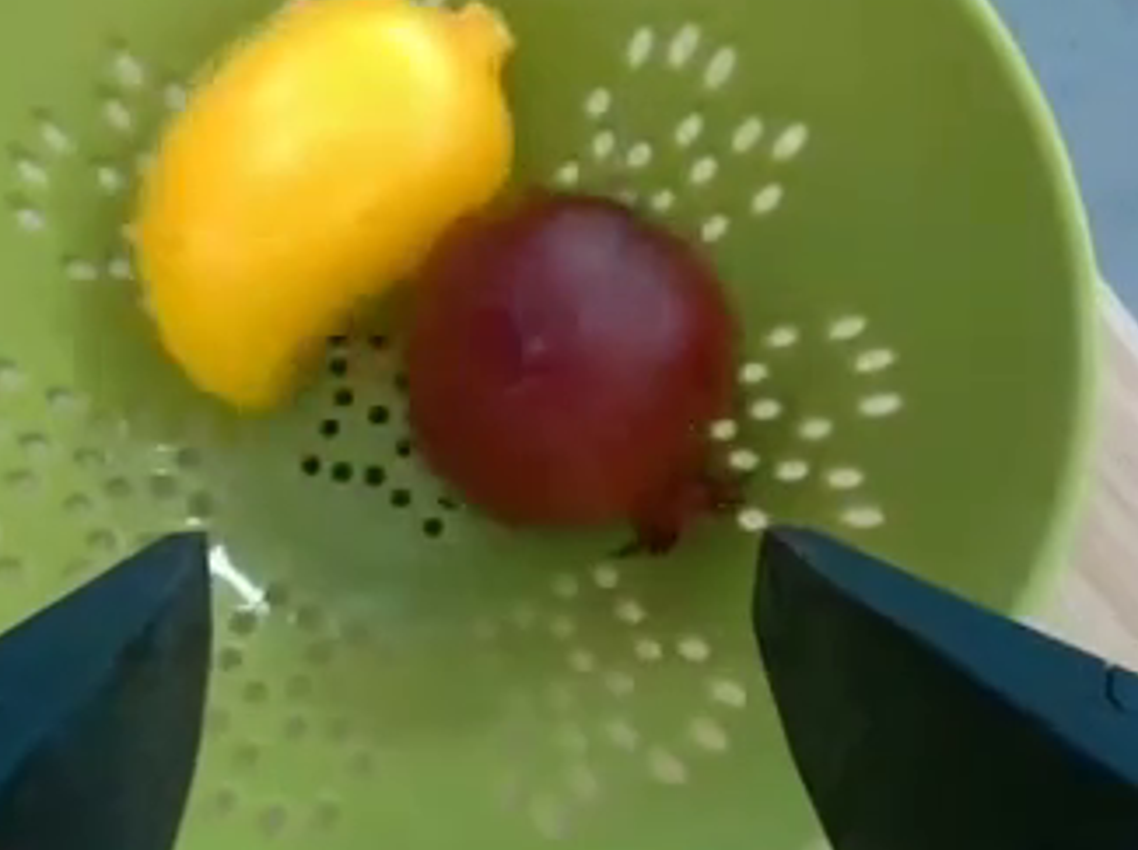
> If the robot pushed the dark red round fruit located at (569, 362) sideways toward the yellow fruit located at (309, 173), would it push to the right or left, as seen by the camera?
Left
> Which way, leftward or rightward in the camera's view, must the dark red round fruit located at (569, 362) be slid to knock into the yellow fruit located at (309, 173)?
Leftward
